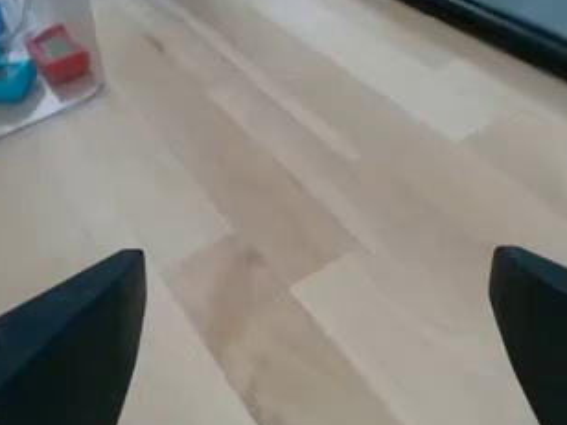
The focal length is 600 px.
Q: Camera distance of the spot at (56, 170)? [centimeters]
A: Somewhere near 37.4 centimeters.
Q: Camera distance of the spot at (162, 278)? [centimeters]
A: Somewhere near 30.5 centimeters.
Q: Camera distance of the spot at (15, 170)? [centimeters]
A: Somewhere near 37.8 centimeters.
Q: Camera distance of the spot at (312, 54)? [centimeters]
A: Somewhere near 44.7 centimeters.
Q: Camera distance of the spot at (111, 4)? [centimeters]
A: Somewhere near 53.9 centimeters.
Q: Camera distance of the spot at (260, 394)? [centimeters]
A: Somewhere near 25.7 centimeters.
